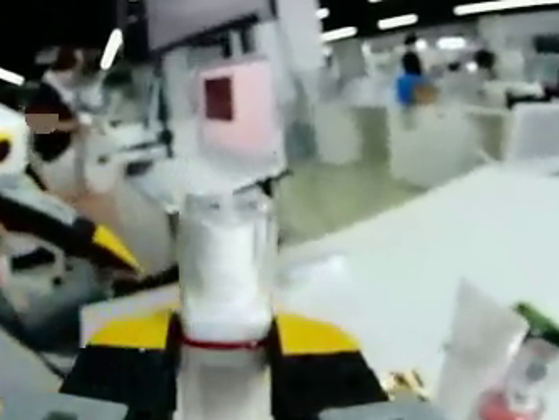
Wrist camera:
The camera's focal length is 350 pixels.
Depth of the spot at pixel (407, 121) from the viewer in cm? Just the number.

272

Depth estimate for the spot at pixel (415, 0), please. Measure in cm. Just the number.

400

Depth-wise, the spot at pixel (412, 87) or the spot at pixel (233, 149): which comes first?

spot at pixel (233, 149)

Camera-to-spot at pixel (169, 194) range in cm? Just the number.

67

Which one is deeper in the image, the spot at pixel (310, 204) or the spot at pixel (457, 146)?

spot at pixel (310, 204)

